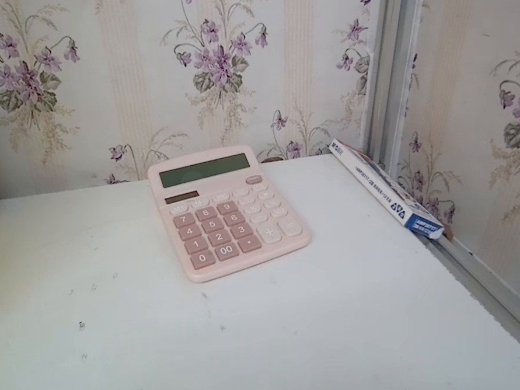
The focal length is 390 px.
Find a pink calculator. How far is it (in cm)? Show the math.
Pixel: (232, 224)
Edges: (166, 229), (275, 188)
Apparent size = √((275 - 166)² + (229 - 188)²) = 116 px
Physical size ≈ 11.7 cm
Distance = focal length × physical size / apparent size = 390 × 11.7 / 116 = 39.3 cm
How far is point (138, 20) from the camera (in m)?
0.440
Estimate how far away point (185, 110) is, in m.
0.494
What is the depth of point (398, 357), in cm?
26.1
